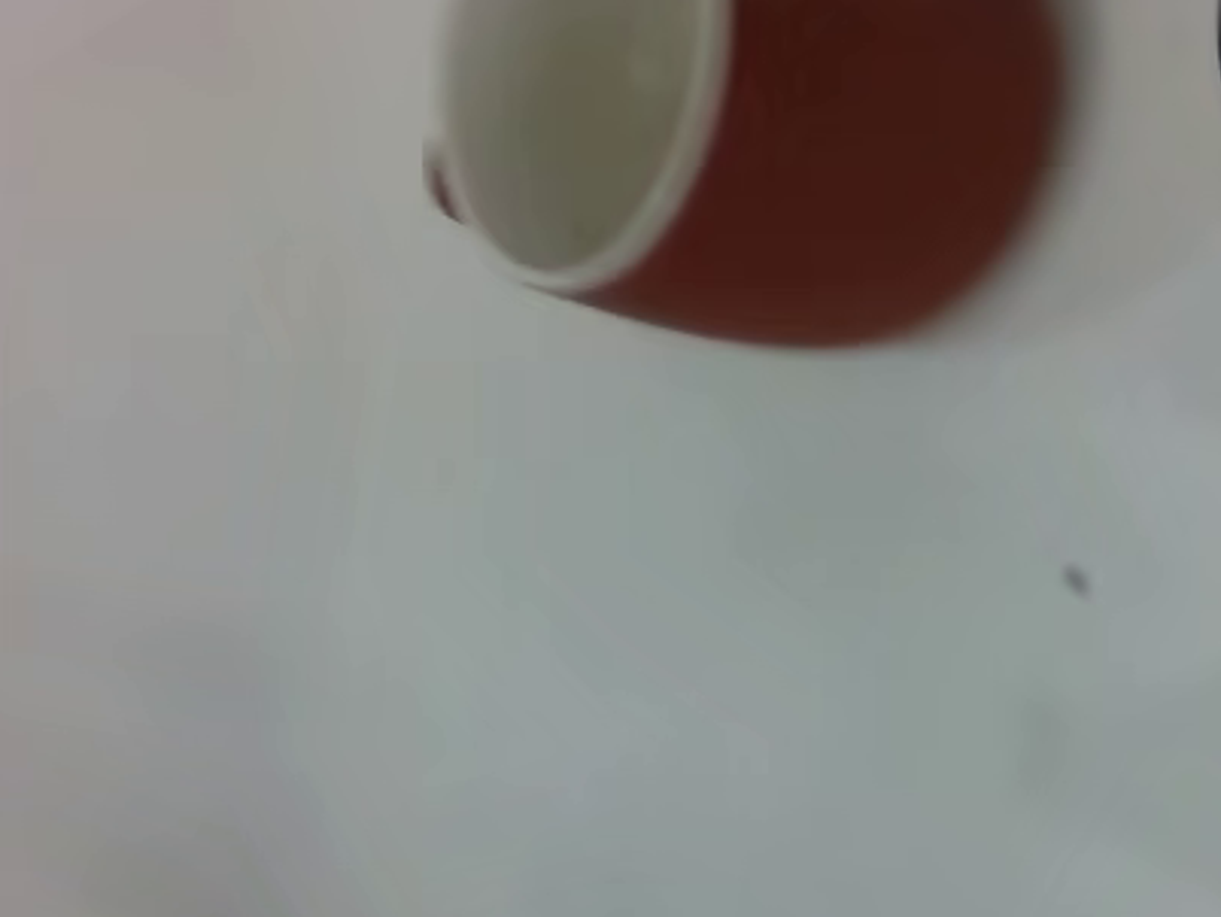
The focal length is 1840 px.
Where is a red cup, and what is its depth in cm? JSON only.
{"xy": [754, 156], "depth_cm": 29.0}
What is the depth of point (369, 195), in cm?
50.7
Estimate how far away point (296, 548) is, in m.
0.552
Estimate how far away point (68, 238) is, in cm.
63.9
